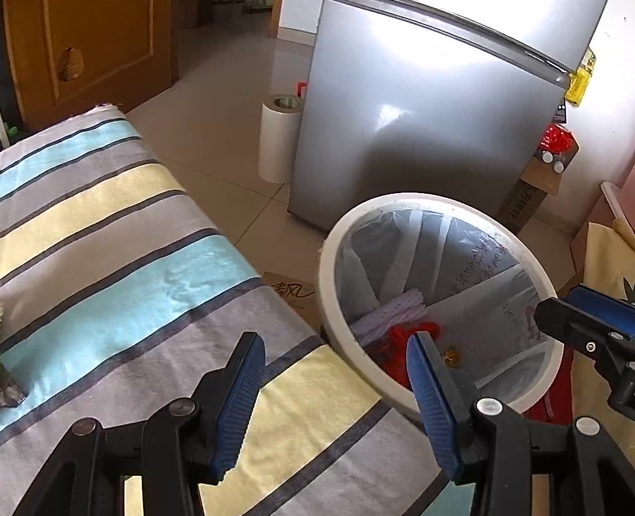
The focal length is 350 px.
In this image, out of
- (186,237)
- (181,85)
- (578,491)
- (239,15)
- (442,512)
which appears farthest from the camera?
(239,15)

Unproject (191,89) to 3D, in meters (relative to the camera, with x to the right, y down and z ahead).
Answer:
(-0.604, -0.785, 1.425)

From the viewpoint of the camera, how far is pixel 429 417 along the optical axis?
3.45 inches

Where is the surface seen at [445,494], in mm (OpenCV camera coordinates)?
(62, 120, 138)

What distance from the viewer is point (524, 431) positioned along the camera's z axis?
2.44 inches

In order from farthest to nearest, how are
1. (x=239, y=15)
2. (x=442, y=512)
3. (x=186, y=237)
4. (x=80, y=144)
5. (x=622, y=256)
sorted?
(x=239, y=15)
(x=622, y=256)
(x=80, y=144)
(x=186, y=237)
(x=442, y=512)

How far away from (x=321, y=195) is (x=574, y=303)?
710 millimetres

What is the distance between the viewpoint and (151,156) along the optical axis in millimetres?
276

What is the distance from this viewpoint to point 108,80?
1.031 m

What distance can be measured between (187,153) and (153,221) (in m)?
0.988

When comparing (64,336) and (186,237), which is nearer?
(64,336)

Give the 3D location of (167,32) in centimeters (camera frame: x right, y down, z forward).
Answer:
(-67.7, -97.7, 118.6)

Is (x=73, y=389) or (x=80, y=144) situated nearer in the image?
(x=73, y=389)

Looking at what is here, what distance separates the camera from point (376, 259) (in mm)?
389

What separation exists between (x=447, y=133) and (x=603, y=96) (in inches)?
29.24

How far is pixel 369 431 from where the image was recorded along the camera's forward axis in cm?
15.8

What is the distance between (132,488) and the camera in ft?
0.391

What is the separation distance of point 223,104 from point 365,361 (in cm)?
141.4

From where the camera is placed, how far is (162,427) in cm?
6.8

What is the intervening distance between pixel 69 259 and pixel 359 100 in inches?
23.13

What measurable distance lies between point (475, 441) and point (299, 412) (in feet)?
0.357

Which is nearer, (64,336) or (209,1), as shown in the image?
(64,336)

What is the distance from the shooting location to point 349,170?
75.6cm
